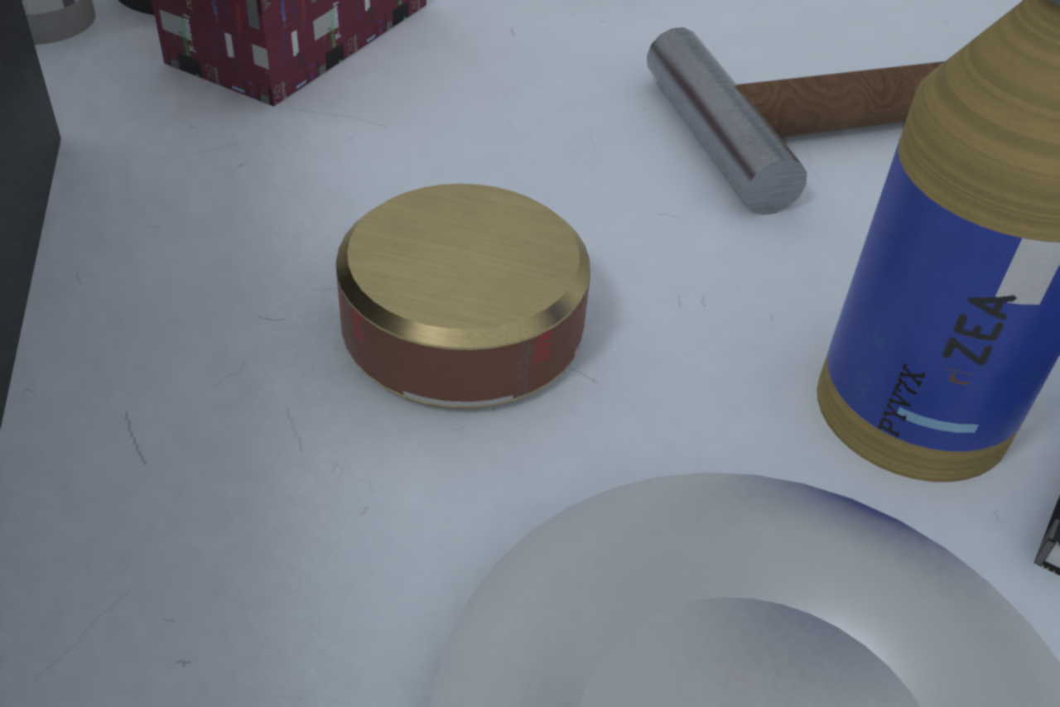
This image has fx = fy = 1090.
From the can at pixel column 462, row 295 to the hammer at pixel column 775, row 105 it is 0.196 metres.
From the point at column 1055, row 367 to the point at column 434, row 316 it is 0.224 metres.
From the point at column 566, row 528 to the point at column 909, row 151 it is 0.141 metres.
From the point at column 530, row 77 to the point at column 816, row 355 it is 0.210 metres.
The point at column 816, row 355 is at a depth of 0.386 metres.
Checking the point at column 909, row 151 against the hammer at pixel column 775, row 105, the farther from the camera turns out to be the hammer at pixel column 775, row 105.
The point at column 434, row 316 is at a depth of 0.338 metres.
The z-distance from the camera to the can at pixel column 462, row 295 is 0.346 metres.
